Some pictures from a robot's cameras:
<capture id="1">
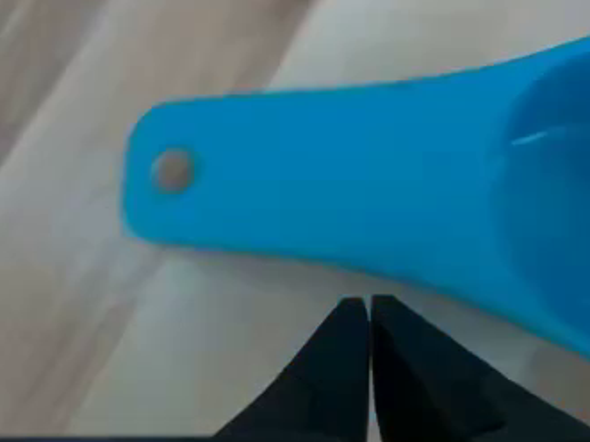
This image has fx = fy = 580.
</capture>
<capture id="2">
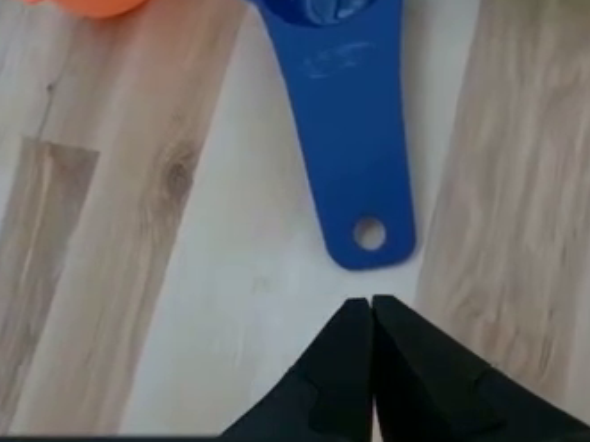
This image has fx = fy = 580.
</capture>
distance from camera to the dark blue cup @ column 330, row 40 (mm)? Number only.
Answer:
184
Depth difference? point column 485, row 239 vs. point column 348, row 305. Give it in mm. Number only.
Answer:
74
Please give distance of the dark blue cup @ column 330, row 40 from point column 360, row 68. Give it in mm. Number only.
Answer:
14
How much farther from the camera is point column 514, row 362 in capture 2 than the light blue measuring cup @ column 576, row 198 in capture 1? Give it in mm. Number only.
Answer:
29
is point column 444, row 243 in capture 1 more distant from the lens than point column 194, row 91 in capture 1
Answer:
No.
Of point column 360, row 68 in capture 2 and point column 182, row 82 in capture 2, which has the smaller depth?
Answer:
point column 360, row 68 in capture 2
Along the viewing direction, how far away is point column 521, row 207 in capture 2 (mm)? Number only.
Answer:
174
